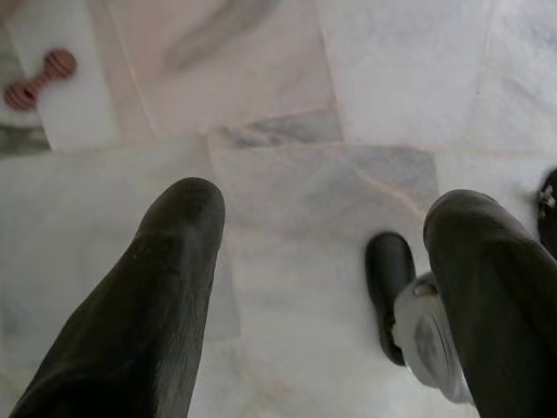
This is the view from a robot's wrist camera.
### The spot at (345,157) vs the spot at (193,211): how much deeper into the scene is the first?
551 mm

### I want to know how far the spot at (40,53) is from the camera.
647 mm

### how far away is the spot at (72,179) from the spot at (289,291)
367 mm

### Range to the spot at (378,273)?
630 mm

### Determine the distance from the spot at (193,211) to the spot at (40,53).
690 mm

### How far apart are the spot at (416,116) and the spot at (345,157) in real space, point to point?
118 mm

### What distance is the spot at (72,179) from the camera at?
669 mm

